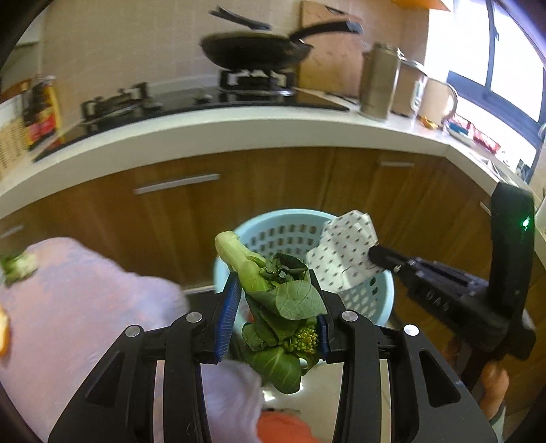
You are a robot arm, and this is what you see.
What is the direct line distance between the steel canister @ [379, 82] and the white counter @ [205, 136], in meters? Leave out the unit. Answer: 0.37
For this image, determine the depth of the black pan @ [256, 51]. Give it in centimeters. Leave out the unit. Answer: 35
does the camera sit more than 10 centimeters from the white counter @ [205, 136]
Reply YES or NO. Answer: YES
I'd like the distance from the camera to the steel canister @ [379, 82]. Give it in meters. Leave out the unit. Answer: 0.32
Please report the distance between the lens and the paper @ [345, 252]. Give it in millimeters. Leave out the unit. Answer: 207
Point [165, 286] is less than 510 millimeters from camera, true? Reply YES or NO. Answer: YES
